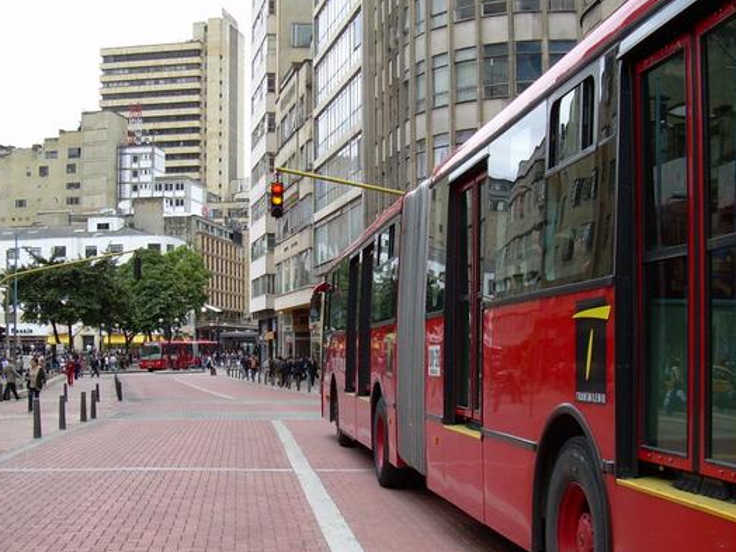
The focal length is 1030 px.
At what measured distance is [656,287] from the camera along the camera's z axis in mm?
5014

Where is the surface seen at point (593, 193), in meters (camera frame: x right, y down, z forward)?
(1.24, -0.45, 5.64)

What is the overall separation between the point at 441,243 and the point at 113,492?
5.64 metres

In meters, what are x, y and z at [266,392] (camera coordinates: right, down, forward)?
(-4.70, 5.38, 47.39)

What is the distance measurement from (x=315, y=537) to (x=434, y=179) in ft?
11.7

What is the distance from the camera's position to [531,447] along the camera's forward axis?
251 inches

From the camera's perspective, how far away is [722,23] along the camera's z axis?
4.45 meters

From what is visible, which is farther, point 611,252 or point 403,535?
point 403,535

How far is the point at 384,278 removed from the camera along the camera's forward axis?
1270 cm

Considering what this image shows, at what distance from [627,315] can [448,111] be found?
3731 centimetres

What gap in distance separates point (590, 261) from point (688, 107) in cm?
110

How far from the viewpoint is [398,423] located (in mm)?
11322

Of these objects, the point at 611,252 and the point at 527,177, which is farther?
the point at 527,177

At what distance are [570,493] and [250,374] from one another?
6707 centimetres

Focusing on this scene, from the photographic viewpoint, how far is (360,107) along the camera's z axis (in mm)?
50843

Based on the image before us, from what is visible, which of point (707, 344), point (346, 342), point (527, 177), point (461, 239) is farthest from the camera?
point (346, 342)

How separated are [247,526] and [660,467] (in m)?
5.72

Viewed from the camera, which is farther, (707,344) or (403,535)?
(403,535)

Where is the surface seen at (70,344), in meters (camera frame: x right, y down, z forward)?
(-22.17, 5.14, 76.60)

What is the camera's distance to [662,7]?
4.92 metres

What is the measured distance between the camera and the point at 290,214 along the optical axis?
68667mm

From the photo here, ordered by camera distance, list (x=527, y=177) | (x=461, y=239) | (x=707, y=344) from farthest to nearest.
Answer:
(x=461, y=239) > (x=527, y=177) > (x=707, y=344)

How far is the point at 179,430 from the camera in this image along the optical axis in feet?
75.9
